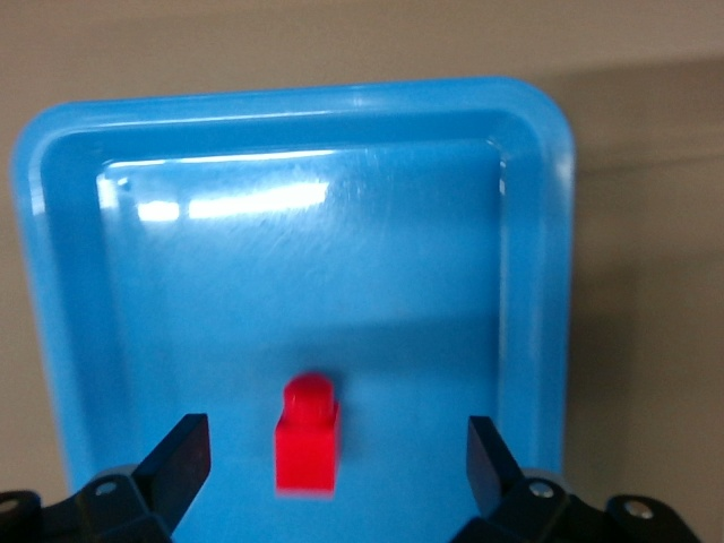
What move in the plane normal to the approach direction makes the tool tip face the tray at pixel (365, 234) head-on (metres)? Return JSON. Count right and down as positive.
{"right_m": 0.010, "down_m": -0.078}
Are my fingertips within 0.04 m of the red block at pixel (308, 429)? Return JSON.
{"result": false}
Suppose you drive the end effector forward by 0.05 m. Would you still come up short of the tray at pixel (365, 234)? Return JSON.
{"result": true}
